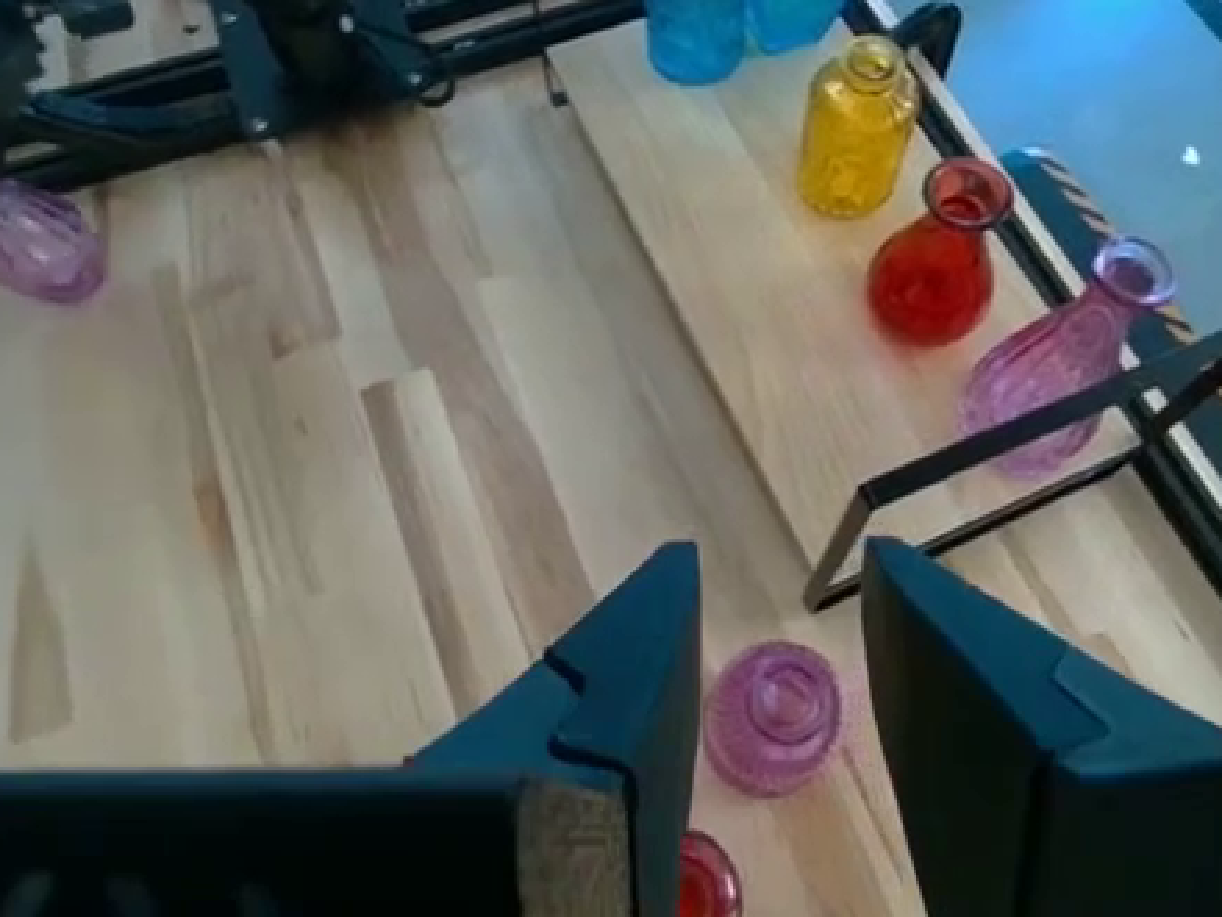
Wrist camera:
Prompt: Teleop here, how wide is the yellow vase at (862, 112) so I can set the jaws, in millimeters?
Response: Probably around 58 mm.

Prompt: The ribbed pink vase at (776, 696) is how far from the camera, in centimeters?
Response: Somewhere near 36 cm.

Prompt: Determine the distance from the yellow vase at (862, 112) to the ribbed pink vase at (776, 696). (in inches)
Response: ~12 in

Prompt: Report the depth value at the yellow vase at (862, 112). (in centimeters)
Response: It's 48 cm away.

